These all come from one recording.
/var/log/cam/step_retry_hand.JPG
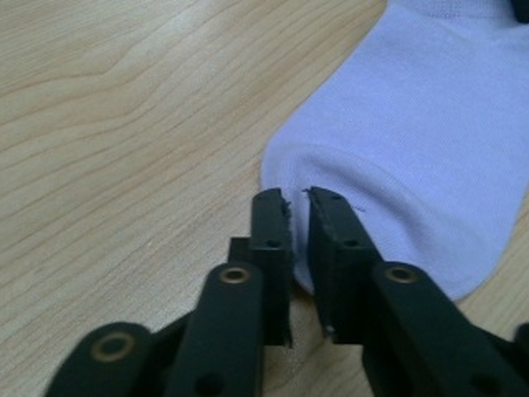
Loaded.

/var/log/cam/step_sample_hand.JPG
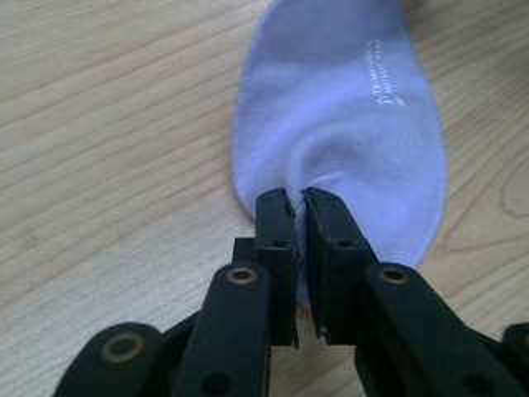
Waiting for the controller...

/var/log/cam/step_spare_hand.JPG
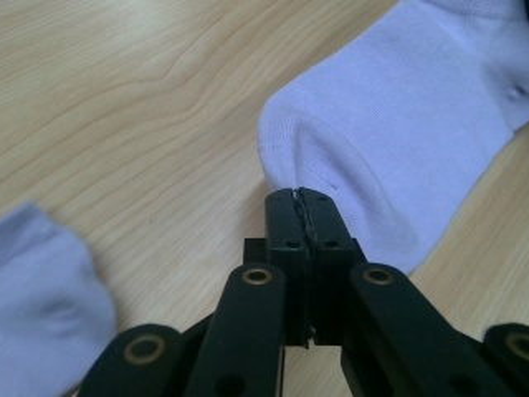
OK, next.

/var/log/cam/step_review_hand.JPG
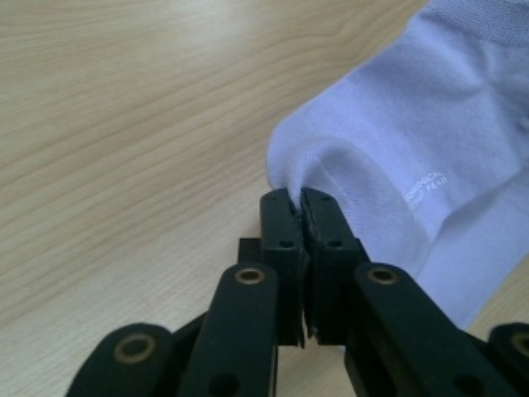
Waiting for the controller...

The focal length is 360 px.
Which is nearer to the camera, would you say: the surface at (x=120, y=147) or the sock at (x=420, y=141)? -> sock at (x=420, y=141)
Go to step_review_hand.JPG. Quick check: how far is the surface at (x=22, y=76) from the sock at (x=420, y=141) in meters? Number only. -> 0.217
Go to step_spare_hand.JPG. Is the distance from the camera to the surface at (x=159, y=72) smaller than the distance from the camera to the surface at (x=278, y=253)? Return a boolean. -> false
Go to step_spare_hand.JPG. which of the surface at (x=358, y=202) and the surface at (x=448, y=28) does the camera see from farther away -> surface at (x=448, y=28)
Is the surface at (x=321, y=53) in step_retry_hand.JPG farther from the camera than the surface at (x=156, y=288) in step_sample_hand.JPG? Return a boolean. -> true
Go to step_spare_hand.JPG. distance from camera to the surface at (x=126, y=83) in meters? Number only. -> 0.184
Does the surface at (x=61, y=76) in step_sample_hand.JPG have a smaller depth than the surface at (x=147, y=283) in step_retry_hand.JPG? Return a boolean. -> false
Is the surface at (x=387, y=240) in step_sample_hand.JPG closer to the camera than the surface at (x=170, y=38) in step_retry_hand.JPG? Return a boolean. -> true
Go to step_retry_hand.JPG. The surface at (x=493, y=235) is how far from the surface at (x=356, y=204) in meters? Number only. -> 0.050
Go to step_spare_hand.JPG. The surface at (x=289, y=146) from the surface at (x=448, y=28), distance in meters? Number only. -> 0.109
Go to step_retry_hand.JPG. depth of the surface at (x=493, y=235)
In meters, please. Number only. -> 0.116
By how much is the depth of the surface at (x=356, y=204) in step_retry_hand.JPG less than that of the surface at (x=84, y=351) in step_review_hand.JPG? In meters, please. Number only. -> 0.043
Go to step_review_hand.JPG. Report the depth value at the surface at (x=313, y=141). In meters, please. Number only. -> 0.113
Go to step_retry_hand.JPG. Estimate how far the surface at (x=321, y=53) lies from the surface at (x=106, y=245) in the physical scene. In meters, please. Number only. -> 0.116
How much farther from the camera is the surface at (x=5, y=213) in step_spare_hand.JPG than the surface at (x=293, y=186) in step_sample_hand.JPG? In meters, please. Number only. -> 0.051
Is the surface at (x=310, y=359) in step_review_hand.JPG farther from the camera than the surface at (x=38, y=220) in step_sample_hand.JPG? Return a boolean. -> true
